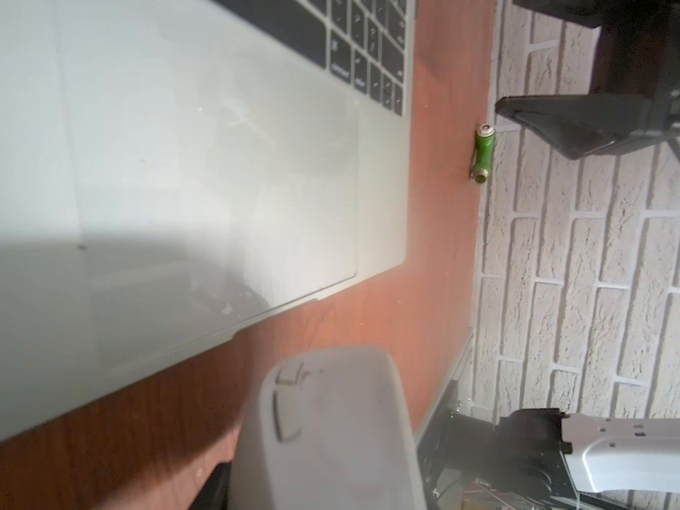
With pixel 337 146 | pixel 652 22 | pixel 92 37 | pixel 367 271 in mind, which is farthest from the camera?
pixel 652 22

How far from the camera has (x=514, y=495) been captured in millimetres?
413

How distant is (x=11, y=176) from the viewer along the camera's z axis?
59mm

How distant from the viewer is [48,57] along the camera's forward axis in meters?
0.063

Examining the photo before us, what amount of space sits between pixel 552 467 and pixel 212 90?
47.1 cm

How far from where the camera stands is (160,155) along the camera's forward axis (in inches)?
3.33

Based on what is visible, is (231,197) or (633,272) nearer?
(231,197)

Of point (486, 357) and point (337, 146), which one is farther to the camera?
point (486, 357)

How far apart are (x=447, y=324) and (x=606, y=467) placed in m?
0.208

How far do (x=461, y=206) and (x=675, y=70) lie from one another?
0.272 metres

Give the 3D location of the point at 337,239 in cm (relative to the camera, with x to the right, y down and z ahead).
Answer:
(-0.2, -0.7, 17.2)

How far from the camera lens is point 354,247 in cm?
19.0

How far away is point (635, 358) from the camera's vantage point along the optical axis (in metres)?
0.621

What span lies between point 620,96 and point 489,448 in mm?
366

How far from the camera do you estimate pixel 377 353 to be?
0.087 metres

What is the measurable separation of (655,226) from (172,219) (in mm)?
731

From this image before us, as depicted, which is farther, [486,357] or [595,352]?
[486,357]

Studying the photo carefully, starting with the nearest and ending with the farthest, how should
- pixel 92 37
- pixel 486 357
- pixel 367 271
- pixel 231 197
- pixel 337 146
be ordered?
pixel 92 37 < pixel 231 197 < pixel 337 146 < pixel 367 271 < pixel 486 357

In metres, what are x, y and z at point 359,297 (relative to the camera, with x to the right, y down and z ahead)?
(0.011, 0.025, 0.209)

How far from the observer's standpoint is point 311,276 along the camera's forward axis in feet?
0.500

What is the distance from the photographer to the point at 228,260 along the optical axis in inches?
4.25

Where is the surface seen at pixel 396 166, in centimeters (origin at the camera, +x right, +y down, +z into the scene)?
(3.6, -5.4, 23.6)
